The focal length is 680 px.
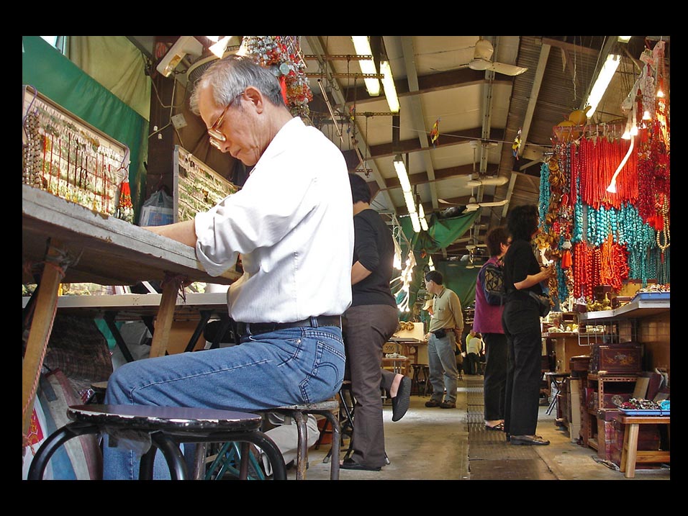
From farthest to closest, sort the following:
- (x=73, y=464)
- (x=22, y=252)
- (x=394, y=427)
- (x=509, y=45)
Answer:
(x=509, y=45) → (x=394, y=427) → (x=73, y=464) → (x=22, y=252)

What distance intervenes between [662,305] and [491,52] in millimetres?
3943

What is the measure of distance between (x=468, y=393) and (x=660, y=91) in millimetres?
8263

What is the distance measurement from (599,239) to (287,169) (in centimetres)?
435

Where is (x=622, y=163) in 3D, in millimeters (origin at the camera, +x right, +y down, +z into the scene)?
(2066, -704, 5025)

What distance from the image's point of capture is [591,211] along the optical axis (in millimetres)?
5548

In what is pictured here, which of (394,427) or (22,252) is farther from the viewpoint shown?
(394,427)

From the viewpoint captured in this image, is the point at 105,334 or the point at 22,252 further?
the point at 105,334

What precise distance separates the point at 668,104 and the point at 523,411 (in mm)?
2395

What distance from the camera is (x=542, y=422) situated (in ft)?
24.0

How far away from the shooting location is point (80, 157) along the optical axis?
2.05 meters

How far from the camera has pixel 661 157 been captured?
472cm

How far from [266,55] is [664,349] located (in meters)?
3.19

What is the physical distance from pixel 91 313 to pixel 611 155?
14.2ft

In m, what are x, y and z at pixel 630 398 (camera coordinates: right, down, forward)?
(1.97, 0.96, 4.65)

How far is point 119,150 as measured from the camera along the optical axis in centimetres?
231

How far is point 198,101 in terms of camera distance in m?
2.02

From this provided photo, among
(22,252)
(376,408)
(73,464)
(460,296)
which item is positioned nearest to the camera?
(22,252)

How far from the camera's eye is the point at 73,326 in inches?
110

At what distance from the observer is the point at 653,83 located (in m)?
4.21

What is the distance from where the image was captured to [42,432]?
206 centimetres

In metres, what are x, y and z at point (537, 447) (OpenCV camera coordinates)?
(1.46, 1.44, 5.14)

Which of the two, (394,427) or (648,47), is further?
(394,427)
